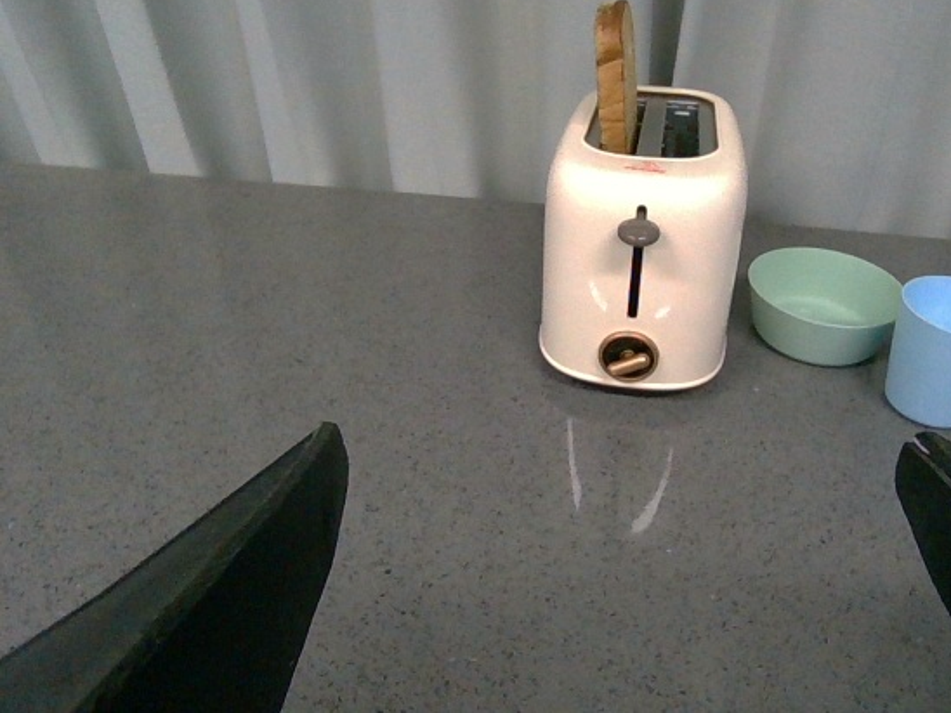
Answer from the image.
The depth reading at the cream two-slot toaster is 389 mm.
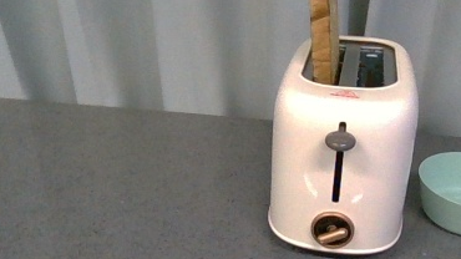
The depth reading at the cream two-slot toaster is 387 mm.
